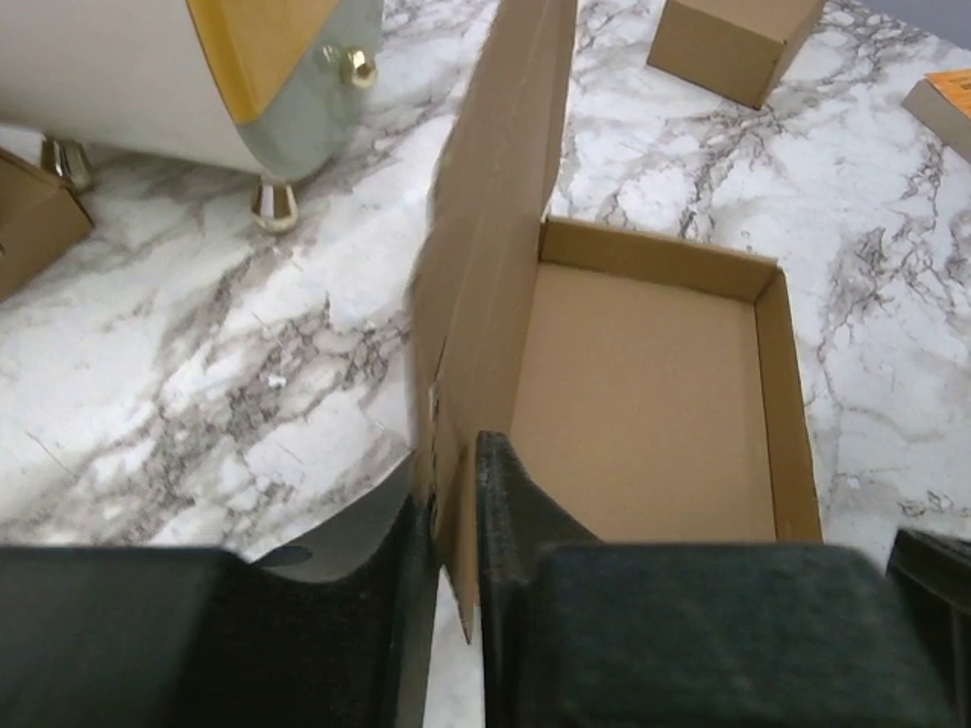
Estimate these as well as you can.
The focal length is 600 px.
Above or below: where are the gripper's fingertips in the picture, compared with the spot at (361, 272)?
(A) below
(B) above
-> A
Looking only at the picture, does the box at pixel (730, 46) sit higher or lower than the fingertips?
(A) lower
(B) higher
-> B
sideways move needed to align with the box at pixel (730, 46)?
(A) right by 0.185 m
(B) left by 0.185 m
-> A
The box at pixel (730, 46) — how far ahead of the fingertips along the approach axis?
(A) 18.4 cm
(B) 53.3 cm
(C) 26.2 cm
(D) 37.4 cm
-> D
